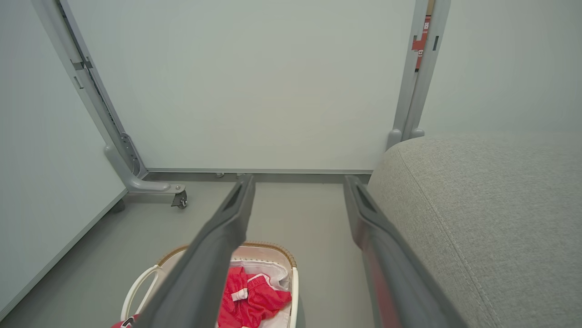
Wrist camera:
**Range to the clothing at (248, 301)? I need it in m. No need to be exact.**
Depth: 0.44 m.

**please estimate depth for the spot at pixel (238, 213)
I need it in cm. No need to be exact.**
I'd estimate 9 cm.

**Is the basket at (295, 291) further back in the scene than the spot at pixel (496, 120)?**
no

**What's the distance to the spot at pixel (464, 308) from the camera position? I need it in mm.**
The depth is 212 mm.

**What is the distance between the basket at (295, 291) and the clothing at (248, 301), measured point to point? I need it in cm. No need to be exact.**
Estimated: 13 cm.

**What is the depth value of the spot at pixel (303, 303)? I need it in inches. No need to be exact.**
Close to 20 in.

